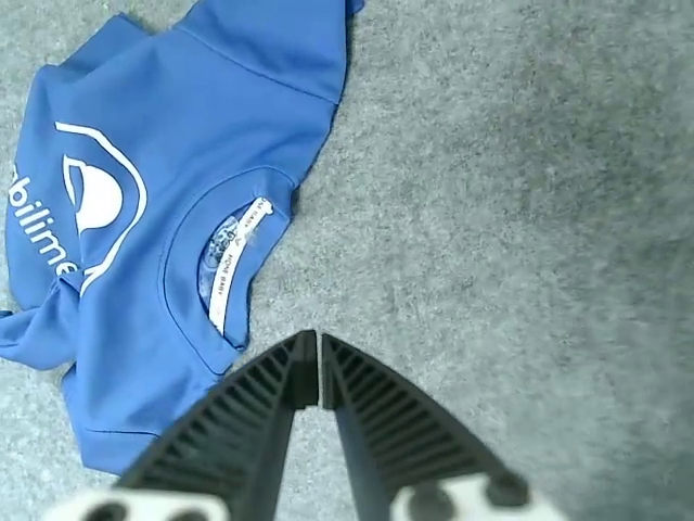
From this vantage point, how far off is point (64, 60)?
1) 49.4 inches
2) 11.6 inches
3) 30.5 inches
4) 18.8 inches
Answer: 2)
From where this photo was taken, how far away is point (556, 72)?
1) 6.6 inches
2) 9.5 inches
Answer: 2)
what is distance of point (308, 257) to the camera
1) 10.5 inches
2) 6.3 inches
Answer: 1)
